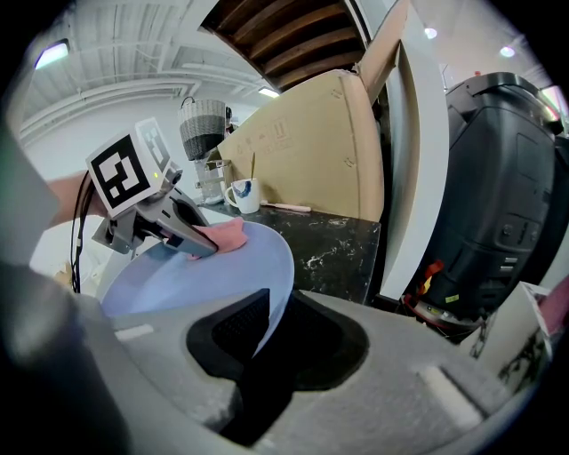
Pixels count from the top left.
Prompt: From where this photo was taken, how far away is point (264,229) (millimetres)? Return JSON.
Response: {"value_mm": 183}

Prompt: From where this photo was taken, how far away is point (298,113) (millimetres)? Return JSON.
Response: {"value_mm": 222}

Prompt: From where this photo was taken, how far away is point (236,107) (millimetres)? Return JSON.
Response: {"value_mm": 2244}

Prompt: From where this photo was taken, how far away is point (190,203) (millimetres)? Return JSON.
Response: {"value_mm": 192}

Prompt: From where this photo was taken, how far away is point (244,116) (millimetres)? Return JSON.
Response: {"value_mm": 2449}

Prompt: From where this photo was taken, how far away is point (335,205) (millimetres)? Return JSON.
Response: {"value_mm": 297}

